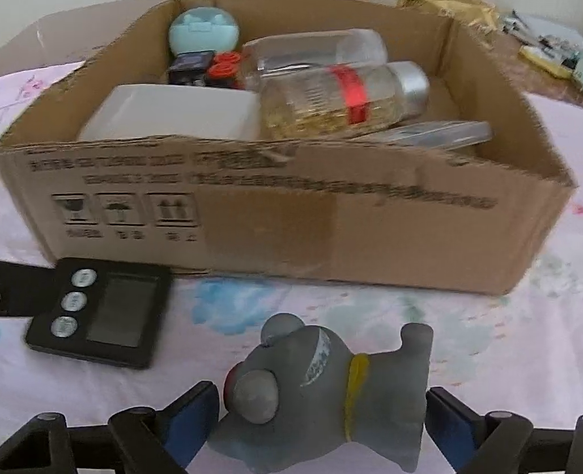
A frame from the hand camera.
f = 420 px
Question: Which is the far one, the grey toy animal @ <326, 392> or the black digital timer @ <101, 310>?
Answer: Farther: the black digital timer

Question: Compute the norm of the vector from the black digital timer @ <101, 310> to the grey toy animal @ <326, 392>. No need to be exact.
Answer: ~120 mm

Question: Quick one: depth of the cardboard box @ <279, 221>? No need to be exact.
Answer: Roughly 169 mm from the viewpoint.

